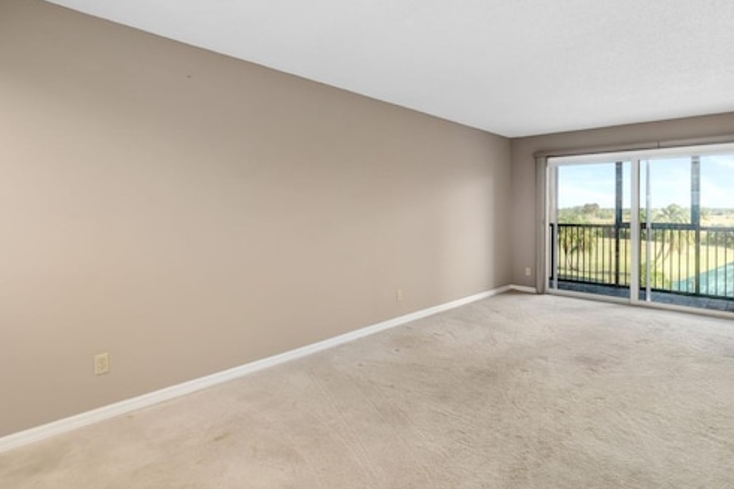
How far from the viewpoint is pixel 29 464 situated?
6.89ft

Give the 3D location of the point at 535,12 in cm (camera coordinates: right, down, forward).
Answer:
(97, -134, 230)

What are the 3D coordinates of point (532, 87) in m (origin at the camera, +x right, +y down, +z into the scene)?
(1.52, -1.44, 3.69)

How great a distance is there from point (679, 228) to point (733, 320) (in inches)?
48.6

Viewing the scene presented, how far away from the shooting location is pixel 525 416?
256cm

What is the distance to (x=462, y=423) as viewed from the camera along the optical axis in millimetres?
2474

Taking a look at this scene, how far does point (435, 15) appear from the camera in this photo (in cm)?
235

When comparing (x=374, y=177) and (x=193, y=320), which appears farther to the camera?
(x=374, y=177)

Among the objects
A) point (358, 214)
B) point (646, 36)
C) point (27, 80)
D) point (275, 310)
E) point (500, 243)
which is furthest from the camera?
point (500, 243)

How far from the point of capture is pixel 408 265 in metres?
4.62

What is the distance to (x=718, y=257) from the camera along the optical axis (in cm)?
520

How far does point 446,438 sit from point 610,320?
3.27 meters

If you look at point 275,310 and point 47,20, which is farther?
point 275,310

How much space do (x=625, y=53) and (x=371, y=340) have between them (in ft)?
10.2

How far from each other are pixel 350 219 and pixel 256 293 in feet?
3.83

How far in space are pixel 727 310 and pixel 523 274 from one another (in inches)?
92.0

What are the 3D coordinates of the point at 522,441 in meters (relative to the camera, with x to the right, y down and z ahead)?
(0.83, 1.04, 2.28)

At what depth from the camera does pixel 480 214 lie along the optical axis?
5.71 metres

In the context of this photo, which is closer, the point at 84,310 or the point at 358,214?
the point at 84,310

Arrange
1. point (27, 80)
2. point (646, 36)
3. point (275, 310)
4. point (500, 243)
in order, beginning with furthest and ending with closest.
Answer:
point (500, 243), point (275, 310), point (646, 36), point (27, 80)

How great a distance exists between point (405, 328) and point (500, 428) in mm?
2003

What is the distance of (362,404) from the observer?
271 centimetres

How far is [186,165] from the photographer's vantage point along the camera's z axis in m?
2.78
